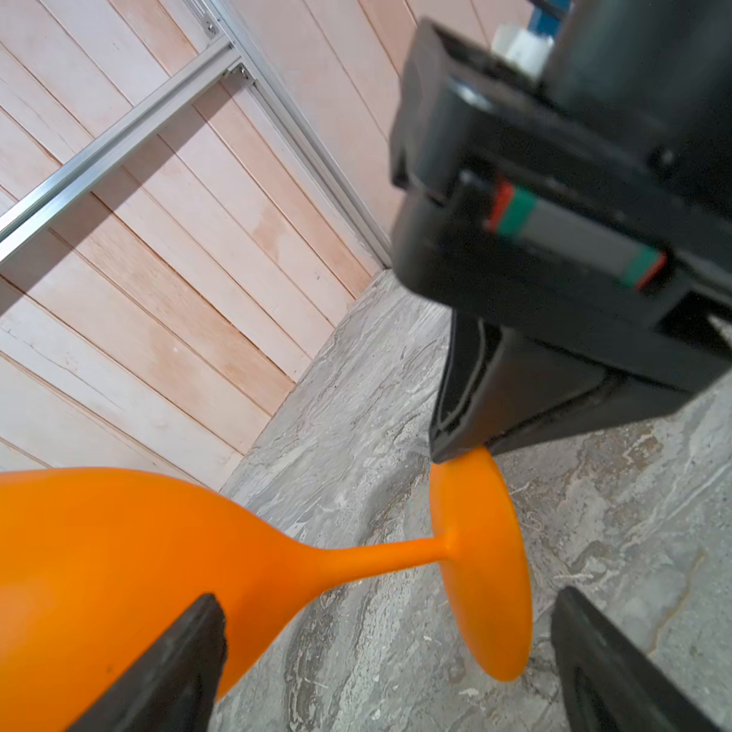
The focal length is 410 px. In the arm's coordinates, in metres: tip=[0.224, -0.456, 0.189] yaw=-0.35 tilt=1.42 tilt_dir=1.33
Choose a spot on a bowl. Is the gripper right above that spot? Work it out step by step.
Bowl: pixel (2, 571)
Spot straight below the gripper: below the picture
Offset right in the picture: about -0.054 m
Offset up in the picture: about -0.002 m
Picture right, in the arm's axes = (cos(yaw), sin(yaw)) = (cos(-0.35), sin(-0.35)) = (0.939, -0.343)
Picture up, in the arm's axes = (-sin(yaw), cos(yaw)) = (0.343, 0.939)
Move = offset right * picture right + offset up * picture up = -0.054 * (0.939, -0.343) + (-0.002) * (0.343, 0.939) = (-0.051, 0.017) m
New position = tip + move = (0.224, -0.456) + (-0.051, 0.017) = (0.173, -0.439) m
Length of the move = sqrt((-0.051)^2 + 0.017^2) = 0.054 m
Lined up (within 0.02 m)? 0.054 >= 0.02, so no
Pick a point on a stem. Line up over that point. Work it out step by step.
Stem: pixel (383, 556)
Spot straight below the gripper: below the picture
Offset right in the picture: about -0.011 m
Offset up in the picture: about 0.021 m
Picture right, in the arm's axes = (cos(yaw), sin(yaw)) = (cos(-0.35), sin(-0.35)) = (0.939, -0.343)
Picture up, in the arm's axes = (-sin(yaw), cos(yaw)) = (0.343, 0.939)
Move = offset right * picture right + offset up * picture up = -0.011 * (0.939, -0.343) + 0.021 * (0.343, 0.939) = (-0.003, 0.023) m
New position = tip + move = (0.224, -0.456) + (-0.003, 0.023) = (0.221, -0.433) m
Length of the move = sqrt((-0.003)^2 + 0.023^2) = 0.023 m
Lined up already (within 0.02 m)? 0.023 >= 0.02, so no
